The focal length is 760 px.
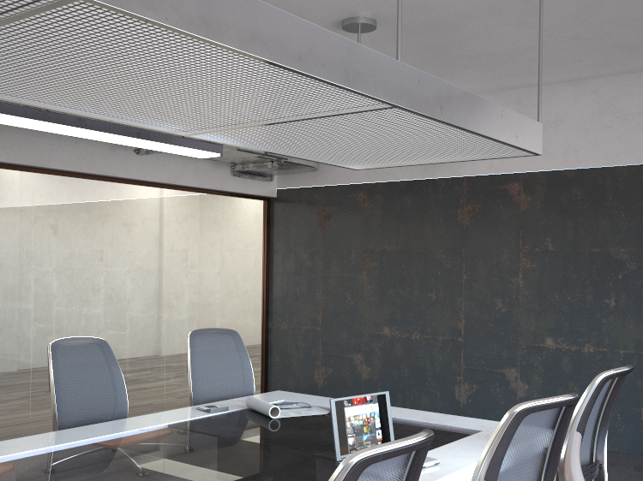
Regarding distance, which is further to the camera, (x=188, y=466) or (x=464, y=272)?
(x=464, y=272)

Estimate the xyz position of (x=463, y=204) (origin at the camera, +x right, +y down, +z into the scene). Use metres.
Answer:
(1.43, -0.37, 7.70)

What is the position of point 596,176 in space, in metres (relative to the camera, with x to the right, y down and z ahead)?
(2.49, -0.58, 6.92)

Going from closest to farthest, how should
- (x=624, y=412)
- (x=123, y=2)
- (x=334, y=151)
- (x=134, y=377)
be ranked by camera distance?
(x=123, y=2) → (x=334, y=151) → (x=624, y=412) → (x=134, y=377)

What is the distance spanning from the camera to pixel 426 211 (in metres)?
7.95

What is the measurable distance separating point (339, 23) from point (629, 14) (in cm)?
199

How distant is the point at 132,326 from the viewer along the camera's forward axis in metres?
7.59

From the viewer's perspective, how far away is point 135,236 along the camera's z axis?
7.64m

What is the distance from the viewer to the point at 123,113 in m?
3.67

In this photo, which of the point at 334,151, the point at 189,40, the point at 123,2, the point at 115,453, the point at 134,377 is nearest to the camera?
the point at 123,2

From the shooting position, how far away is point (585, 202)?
6.96 m

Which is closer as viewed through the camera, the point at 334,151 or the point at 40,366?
the point at 334,151

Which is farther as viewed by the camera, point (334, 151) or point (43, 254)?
point (43, 254)

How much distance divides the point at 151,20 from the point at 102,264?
17.7ft

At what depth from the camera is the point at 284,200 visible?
912 cm

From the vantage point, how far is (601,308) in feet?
22.4

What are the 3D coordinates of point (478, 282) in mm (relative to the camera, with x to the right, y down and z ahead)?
(1566, 424, 7562)

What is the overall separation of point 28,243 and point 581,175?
501cm

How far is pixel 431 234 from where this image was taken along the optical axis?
7906mm

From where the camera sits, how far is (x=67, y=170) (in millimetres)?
6927

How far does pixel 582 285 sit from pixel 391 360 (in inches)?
86.9

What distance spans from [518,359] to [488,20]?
3338 mm

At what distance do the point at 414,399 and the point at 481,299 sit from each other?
1.31m
